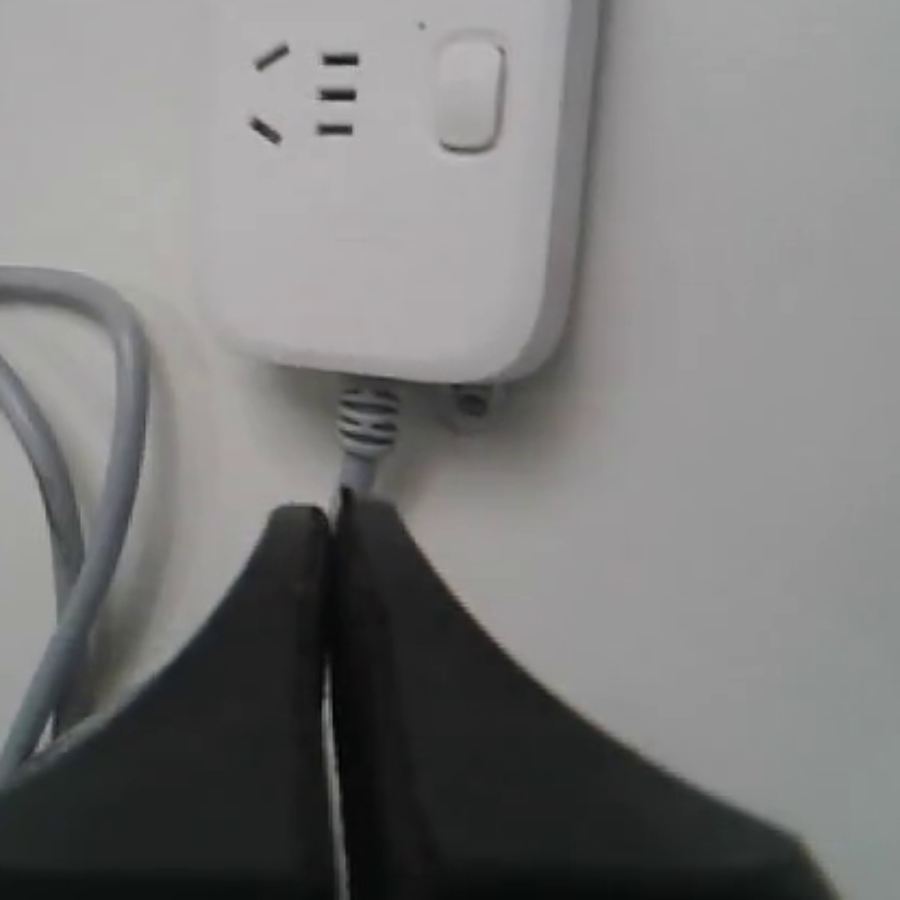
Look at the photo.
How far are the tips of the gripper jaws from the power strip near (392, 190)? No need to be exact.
0.09m.
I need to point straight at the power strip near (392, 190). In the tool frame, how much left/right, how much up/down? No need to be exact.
0.01m right / 0.03m up.
